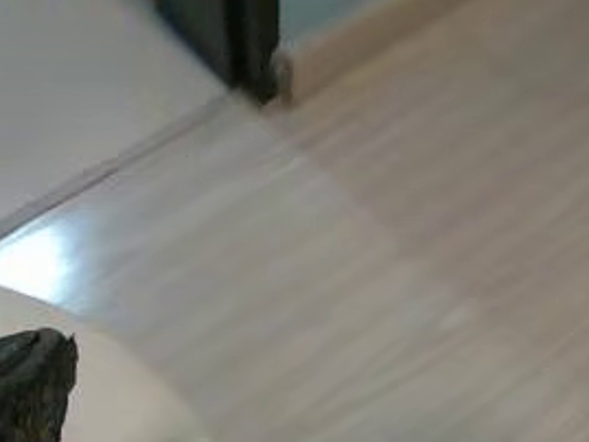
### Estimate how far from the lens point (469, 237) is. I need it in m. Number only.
0.816

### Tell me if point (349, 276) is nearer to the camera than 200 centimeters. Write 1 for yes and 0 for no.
1

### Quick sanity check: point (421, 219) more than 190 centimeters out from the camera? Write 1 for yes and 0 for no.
0

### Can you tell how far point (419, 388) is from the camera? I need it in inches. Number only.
29.0

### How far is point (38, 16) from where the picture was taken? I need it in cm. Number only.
95.6

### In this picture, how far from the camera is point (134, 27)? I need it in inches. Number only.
37.3

